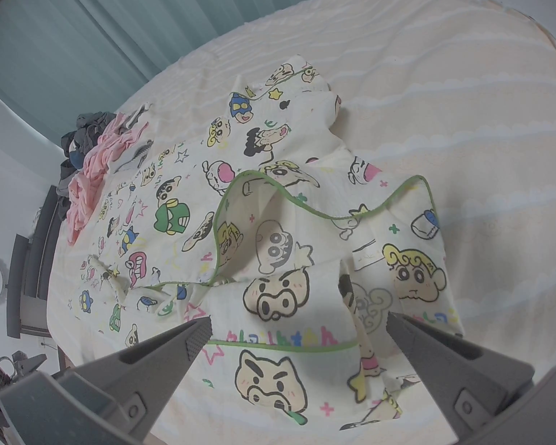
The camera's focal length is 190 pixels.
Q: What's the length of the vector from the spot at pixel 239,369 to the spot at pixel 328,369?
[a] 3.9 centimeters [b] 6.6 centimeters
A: b
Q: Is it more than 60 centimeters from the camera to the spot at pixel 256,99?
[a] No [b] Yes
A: a
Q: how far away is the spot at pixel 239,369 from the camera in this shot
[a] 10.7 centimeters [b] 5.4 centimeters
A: a
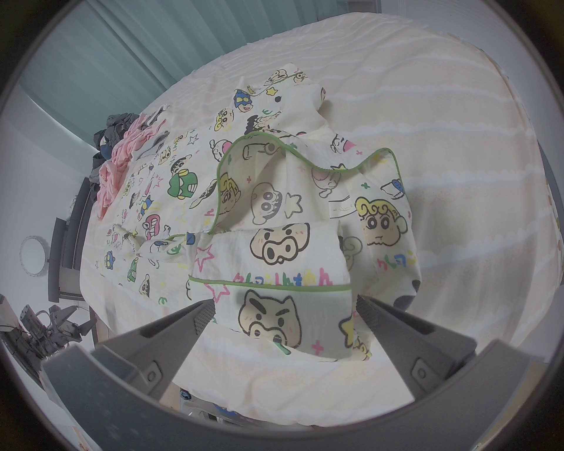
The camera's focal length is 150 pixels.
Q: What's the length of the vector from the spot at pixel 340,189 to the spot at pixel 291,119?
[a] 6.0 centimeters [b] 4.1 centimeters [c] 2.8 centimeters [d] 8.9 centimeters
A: d
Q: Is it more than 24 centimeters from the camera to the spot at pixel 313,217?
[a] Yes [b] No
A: b
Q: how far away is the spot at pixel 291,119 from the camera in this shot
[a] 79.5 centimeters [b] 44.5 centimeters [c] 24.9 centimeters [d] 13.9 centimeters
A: d
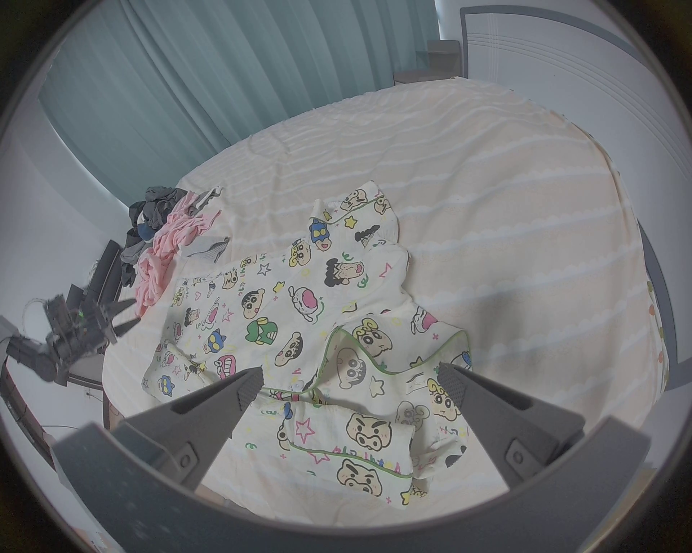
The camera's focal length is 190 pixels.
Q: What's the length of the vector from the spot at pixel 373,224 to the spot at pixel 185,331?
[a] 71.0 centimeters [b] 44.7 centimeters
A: b
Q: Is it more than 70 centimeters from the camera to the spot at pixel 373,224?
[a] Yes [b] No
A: b
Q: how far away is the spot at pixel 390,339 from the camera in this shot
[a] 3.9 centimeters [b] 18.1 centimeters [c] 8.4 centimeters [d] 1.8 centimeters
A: b
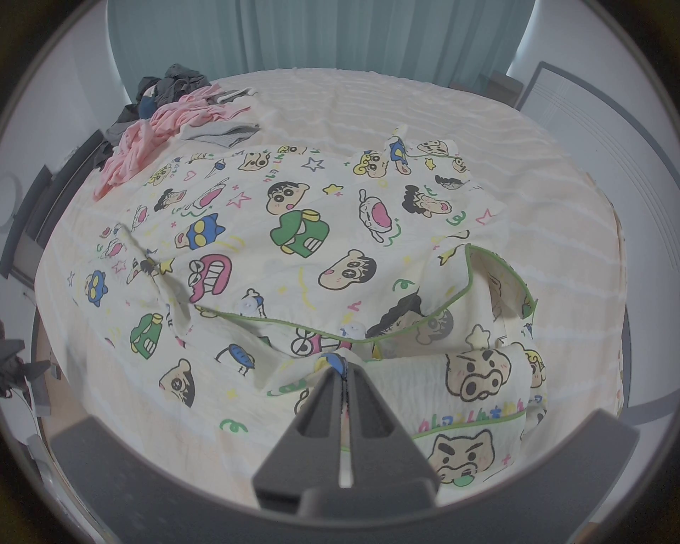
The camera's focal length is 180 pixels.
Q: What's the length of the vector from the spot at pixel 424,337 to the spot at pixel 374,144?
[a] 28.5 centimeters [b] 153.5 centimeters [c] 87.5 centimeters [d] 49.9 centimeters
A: a
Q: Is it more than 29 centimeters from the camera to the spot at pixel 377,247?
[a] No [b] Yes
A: a
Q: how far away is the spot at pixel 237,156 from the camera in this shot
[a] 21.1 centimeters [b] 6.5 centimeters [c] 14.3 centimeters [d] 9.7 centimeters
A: a
